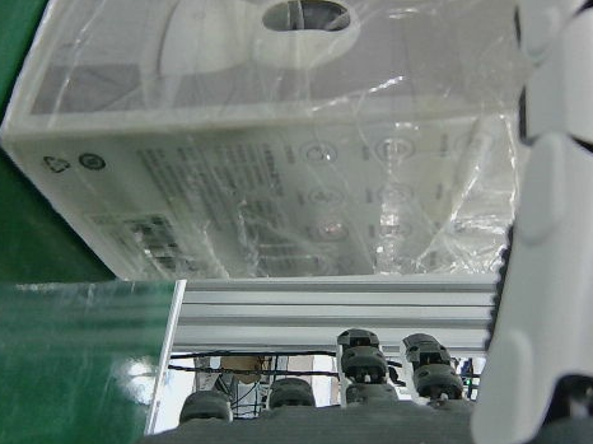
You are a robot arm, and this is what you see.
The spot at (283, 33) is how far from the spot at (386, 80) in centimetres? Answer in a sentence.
Going straight from the spot at (386, 80) to the spot at (283, 33) covers 4.2 centimeters.

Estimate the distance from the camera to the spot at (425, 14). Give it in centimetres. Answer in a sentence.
From the lens, the spot at (425, 14) is about 20.1 centimeters away.

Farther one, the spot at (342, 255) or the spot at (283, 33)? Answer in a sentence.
Out of the spot at (342, 255) and the spot at (283, 33), the one further from the camera is the spot at (342, 255).

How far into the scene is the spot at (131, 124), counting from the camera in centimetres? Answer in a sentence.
The spot at (131, 124) is at a depth of 19.1 centimeters.

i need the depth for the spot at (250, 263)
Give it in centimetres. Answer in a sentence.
From the lens, the spot at (250, 263) is about 25.0 centimeters away.

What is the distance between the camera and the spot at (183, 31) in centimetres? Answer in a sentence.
The distance between the camera and the spot at (183, 31) comes out to 21.3 centimeters.

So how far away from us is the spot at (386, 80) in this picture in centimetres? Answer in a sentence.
Seen from the camera, the spot at (386, 80) lies at a depth of 18.6 centimeters.

